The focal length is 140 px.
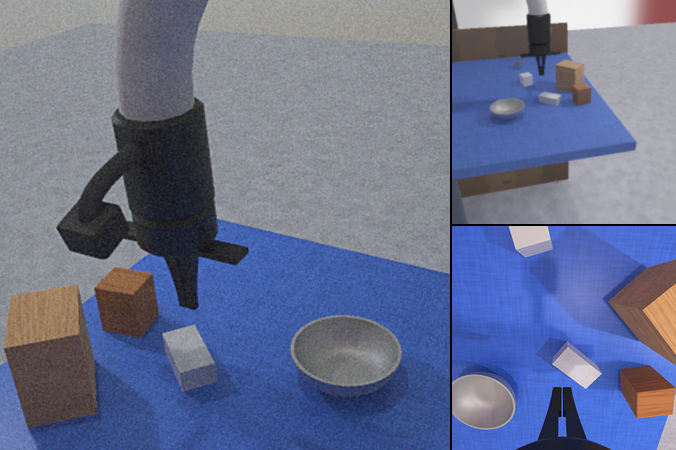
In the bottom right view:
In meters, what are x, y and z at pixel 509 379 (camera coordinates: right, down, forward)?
(-0.087, 0.067, 0.230)

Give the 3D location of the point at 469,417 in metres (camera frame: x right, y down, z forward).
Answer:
(-0.147, 0.123, 0.223)

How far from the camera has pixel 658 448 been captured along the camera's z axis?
1.480 m

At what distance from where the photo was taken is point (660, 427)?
0.862ft

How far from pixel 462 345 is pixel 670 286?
0.255m

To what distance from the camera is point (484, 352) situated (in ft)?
0.705

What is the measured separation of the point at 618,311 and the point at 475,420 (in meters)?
0.267

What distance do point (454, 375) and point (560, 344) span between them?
176 mm

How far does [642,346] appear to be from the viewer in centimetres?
21.2

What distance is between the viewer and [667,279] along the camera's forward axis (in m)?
0.115

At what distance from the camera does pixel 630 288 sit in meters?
0.165

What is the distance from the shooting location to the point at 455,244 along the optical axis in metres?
0.171

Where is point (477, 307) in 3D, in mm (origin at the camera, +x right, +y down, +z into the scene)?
(-116, -42, 194)

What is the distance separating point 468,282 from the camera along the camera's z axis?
0.184 m

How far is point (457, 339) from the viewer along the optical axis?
208 millimetres
